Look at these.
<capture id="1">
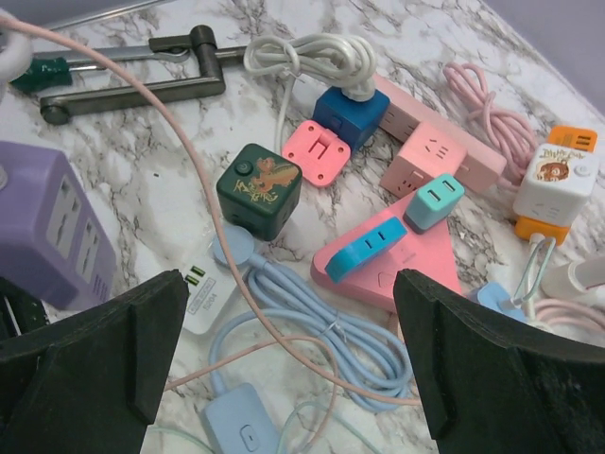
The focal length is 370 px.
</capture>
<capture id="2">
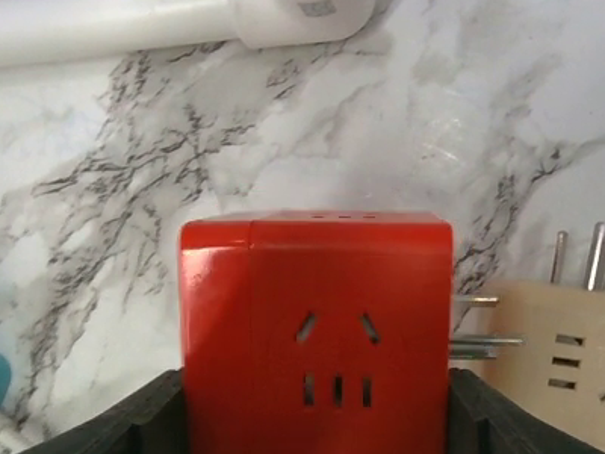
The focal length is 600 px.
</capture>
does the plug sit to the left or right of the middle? right
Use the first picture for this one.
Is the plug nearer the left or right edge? right
